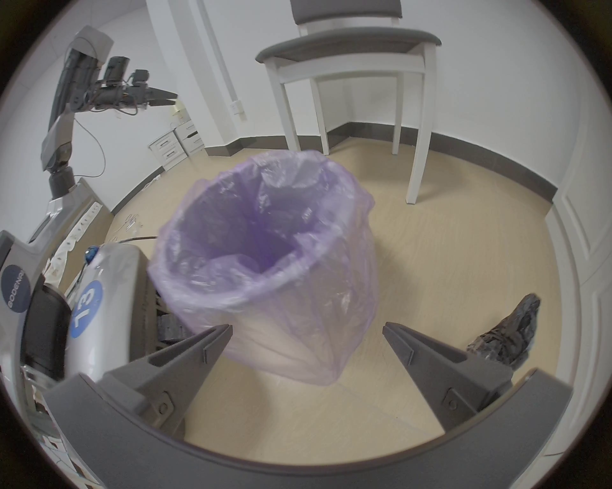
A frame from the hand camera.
[request] How far into the scene is the spot at pixel column 235, row 176, counting from the camera?
[reply] 23.7 centimetres.
[request] Say which is more distant from the camera: the spot at pixel column 214, row 150 or the spot at pixel column 382, row 355.
[reply] The spot at pixel column 214, row 150.
[request] I want to know how far the spot at pixel column 400, row 368 is from the spot at pixel column 382, row 355.
[reply] 4.0 centimetres.
[request] What depth would a depth sensor at the camera report for the spot at pixel column 400, row 368?
[reply] 21.4 centimetres.
[request] Is the spot at pixel column 233, row 145 less than 80 centimetres away from where the picture was taken?
[reply] No.
[request] Guess how far the spot at pixel column 214, row 119 is from the lens.
[reply] 92.3 centimetres.
[request] Give me the depth of the spot at pixel column 214, row 112.
[reply] 89.5 centimetres.
